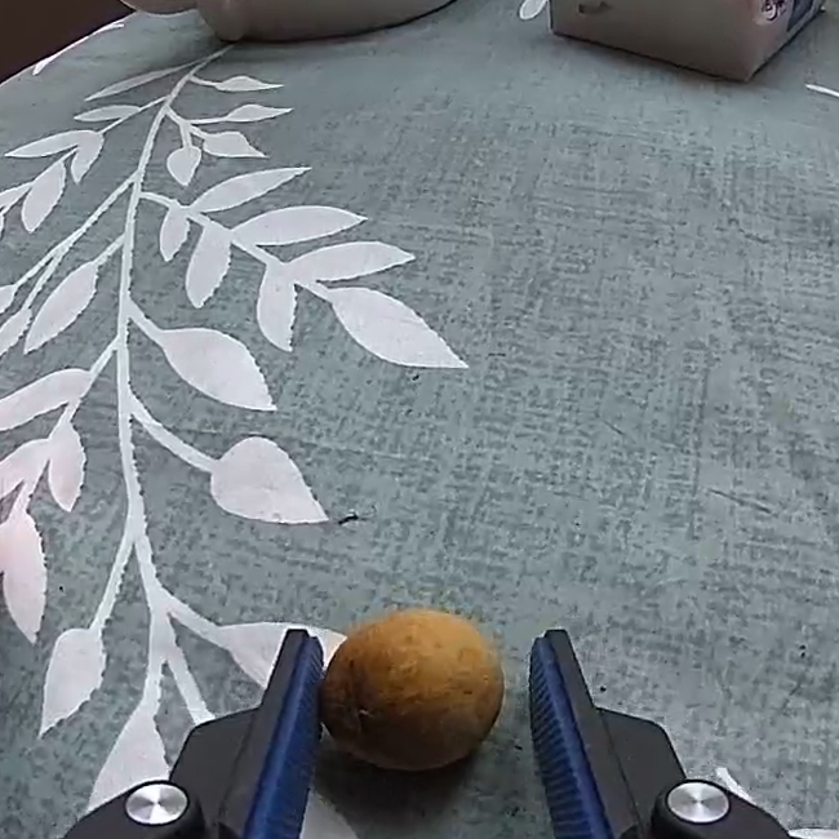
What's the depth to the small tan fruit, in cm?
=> 10.8 cm.
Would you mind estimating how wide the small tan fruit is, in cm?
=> 2.6 cm.
